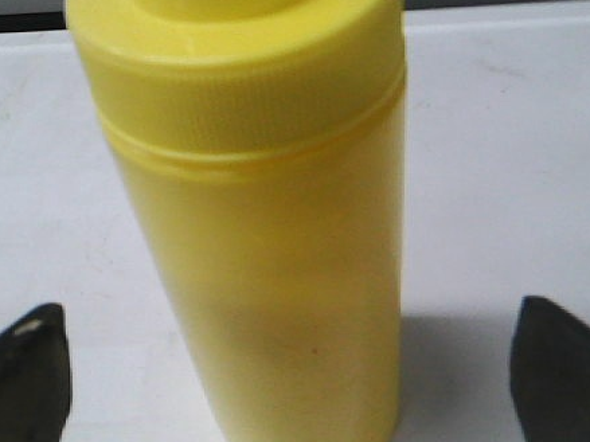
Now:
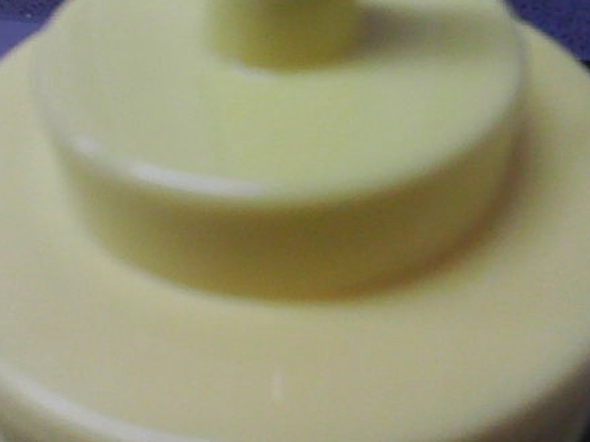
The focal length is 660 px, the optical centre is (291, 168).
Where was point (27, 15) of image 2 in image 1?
out of view
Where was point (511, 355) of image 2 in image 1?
out of view
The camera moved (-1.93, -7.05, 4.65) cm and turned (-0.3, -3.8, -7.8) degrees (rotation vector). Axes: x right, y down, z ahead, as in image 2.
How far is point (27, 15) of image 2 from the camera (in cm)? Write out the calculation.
In image 1: out of view, so can't triangulate
Depth ≈ 35.3 cm
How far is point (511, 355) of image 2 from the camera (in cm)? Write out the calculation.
In image 1: out of view, so can't triangulate
Depth ≈ 5.3 cm
